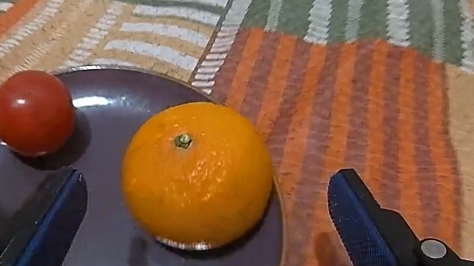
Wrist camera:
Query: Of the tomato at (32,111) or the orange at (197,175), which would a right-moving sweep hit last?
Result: The orange
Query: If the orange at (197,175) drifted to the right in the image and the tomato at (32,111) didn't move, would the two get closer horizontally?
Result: No
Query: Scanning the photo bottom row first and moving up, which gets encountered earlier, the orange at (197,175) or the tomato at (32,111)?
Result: The orange
